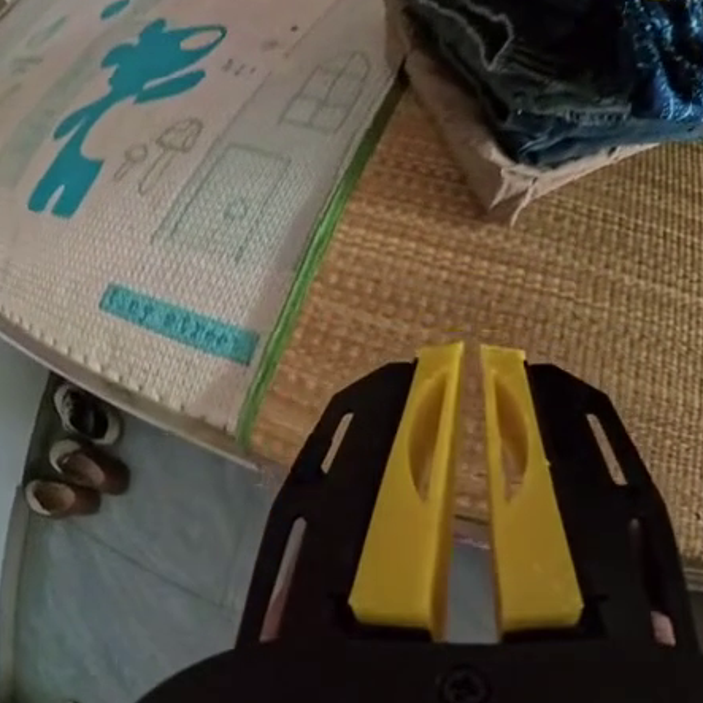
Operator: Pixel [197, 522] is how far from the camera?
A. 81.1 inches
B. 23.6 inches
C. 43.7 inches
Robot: C
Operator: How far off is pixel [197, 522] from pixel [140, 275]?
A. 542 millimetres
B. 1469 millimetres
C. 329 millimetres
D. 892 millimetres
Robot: D
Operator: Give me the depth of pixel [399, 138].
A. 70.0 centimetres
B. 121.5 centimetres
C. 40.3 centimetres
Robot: C
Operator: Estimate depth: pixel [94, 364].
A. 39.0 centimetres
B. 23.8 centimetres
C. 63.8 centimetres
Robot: A
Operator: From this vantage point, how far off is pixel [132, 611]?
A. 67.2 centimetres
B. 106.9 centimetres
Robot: B
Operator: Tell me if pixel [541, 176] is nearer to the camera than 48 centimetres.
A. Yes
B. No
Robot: A
